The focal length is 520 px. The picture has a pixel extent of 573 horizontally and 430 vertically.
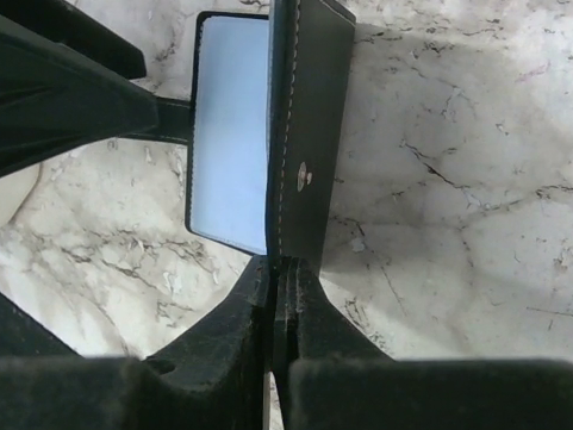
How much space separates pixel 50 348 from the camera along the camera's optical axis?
0.364m

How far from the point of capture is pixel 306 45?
0.436ft

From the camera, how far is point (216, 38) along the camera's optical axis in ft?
0.699

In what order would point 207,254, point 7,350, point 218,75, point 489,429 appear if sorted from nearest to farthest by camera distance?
point 489,429 < point 218,75 < point 207,254 < point 7,350

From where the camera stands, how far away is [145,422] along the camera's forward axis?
0.039 m

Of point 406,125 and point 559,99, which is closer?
point 559,99

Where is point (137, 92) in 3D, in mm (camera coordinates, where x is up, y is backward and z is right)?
(46, -193, -55)

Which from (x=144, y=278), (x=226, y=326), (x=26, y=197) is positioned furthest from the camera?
(x=26, y=197)

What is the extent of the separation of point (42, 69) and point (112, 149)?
0.386 feet

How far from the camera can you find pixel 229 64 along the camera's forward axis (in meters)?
0.211

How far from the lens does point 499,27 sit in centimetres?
16.4

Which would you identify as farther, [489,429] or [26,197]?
[26,197]

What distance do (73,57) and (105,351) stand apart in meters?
0.208

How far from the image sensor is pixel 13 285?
1.236 ft

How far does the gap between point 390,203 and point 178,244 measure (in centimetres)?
12.2

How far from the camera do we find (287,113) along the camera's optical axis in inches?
5.09

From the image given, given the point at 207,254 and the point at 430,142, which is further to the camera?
the point at 207,254

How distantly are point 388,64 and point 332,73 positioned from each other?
3.5 centimetres

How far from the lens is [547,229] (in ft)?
0.548

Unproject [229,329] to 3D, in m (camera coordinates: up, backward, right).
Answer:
(-0.020, -0.092, -0.010)

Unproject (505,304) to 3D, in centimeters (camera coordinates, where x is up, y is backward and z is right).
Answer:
(-3.1, -17.9, 7.7)

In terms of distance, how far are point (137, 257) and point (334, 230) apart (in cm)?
13.0
